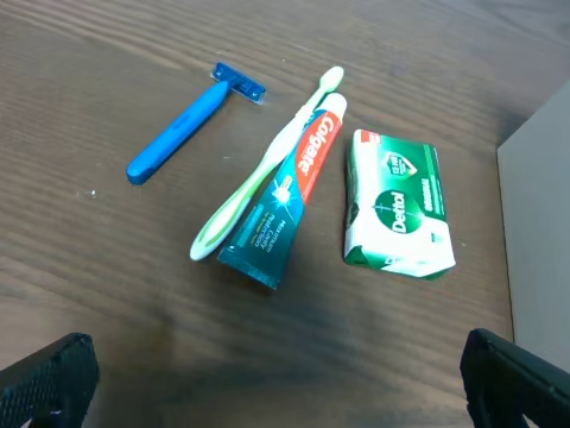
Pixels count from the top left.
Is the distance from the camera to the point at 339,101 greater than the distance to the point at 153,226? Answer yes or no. yes
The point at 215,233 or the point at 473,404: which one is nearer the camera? the point at 473,404
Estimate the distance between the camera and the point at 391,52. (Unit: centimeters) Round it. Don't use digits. thirty-four centimetres
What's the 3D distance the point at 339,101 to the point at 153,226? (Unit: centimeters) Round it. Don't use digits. fifteen centimetres
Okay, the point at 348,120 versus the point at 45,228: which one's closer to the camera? the point at 45,228
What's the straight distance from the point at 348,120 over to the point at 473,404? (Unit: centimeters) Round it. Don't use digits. twenty-two centimetres
